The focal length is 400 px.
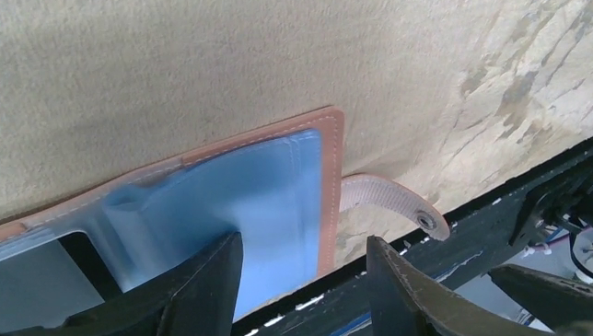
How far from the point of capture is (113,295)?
0.136 metres

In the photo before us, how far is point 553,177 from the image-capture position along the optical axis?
0.311m

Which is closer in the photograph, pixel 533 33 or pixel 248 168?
pixel 248 168

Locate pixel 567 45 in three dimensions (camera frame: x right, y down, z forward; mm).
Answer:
(145, -65, 201)

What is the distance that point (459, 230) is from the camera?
0.275m

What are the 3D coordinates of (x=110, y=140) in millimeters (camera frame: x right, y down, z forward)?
(-49, -7, 109)

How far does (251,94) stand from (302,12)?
28 mm

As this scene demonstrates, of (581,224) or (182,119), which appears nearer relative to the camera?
(182,119)

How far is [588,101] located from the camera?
265 millimetres

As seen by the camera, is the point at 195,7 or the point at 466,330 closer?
the point at 466,330

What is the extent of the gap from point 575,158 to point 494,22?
22.8 centimetres

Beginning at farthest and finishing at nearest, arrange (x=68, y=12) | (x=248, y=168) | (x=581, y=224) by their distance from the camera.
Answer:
(x=581, y=224) > (x=248, y=168) > (x=68, y=12)

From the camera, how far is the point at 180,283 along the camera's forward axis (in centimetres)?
9.4

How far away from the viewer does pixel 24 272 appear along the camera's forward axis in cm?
11.6

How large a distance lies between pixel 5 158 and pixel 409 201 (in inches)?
5.60

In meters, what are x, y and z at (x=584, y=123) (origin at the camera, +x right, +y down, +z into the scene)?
(0.221, -0.034, 0.287)

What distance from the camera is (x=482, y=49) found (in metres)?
0.166

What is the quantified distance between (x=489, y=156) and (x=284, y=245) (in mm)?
145

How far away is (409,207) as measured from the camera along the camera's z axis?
0.176 m

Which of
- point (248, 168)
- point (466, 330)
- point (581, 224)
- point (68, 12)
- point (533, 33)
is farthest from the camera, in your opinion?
point (581, 224)

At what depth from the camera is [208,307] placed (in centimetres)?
10.1

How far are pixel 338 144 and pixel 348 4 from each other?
53 mm

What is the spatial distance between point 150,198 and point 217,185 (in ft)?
0.070
